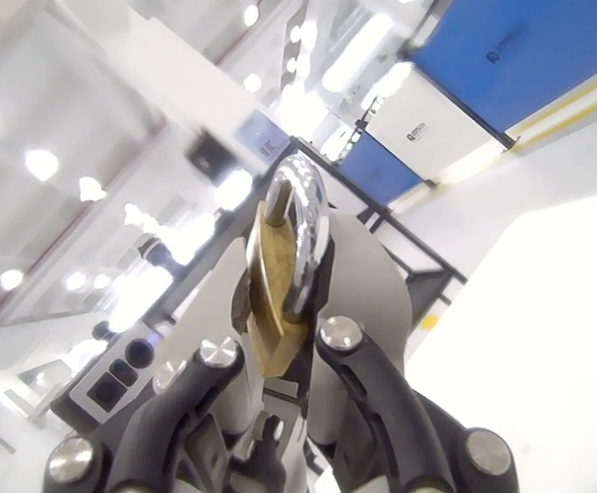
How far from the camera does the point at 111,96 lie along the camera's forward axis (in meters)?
4.777

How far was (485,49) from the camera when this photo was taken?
2.575 m

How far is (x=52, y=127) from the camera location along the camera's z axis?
4.394m

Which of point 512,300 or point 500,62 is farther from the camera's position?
point 500,62

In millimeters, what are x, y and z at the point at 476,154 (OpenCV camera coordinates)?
(1551, -802, 3488)

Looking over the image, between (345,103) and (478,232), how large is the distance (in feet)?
14.965

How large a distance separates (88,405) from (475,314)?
0.511 meters

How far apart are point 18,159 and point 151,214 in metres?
2.196

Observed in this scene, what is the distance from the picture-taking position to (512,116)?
2.906 m

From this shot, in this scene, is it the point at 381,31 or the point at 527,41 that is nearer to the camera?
the point at 527,41

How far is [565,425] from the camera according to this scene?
0.318 m

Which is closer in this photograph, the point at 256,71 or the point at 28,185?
the point at 28,185

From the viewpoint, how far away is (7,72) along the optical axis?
11.739 feet

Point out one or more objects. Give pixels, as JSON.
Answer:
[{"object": "brass padlock", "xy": [273, 302]}, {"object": "chrome shackle", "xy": [304, 200]}]

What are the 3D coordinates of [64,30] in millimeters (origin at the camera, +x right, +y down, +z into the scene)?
(-2258, -2082, 3756)

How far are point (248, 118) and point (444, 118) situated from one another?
179.8 cm

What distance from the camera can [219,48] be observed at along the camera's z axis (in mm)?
5635

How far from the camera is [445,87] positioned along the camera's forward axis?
3.090 metres
